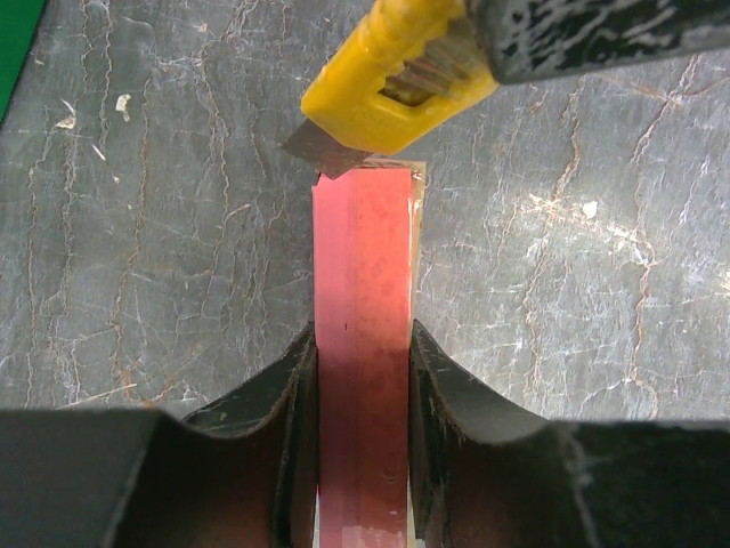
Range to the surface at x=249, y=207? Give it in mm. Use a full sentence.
The surface at x=249, y=207 lies at roughly 191 mm from the camera.
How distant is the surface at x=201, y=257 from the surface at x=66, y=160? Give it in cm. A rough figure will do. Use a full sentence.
The estimated distance from the surface at x=201, y=257 to the surface at x=66, y=160 is 7 cm.
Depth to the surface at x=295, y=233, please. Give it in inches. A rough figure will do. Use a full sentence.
From the lens, the surface at x=295, y=233 is about 8 in away.
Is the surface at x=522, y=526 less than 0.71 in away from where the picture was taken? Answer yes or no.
No.
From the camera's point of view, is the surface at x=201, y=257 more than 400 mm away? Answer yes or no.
No.
